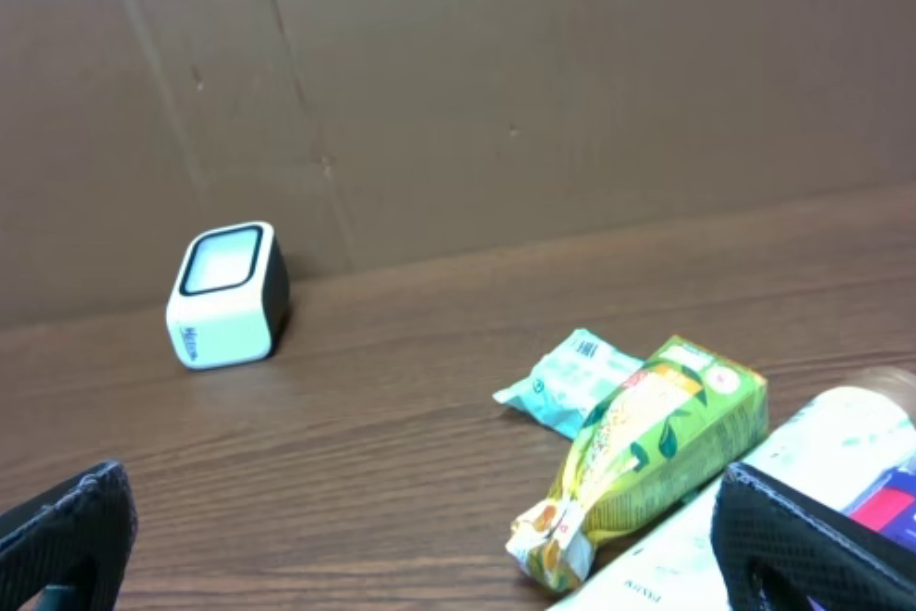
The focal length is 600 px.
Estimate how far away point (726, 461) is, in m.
0.28
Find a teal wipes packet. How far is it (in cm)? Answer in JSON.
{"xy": [583, 369], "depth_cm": 37.8}
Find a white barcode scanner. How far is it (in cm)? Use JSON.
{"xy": [230, 295], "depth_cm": 52.1}
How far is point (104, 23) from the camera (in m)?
0.59
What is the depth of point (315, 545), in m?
0.33
